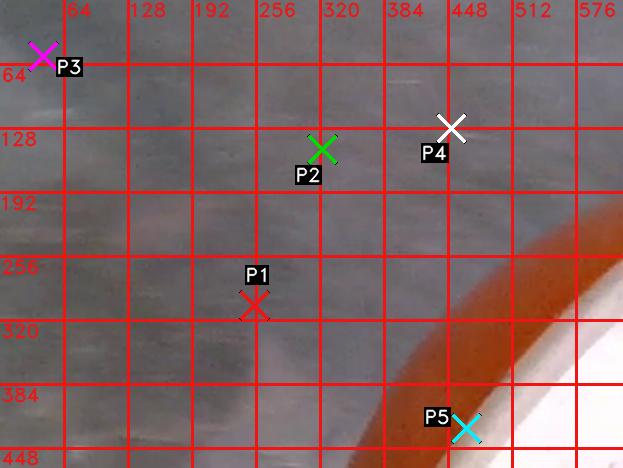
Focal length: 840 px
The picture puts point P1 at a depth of 7.7 inches.
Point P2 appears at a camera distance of 8.0 inches.
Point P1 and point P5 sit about 5.3 inches from each other.
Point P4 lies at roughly 8.8 inches from the camera.
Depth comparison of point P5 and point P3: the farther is point P3.
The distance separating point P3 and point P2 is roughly 2.6 inches.
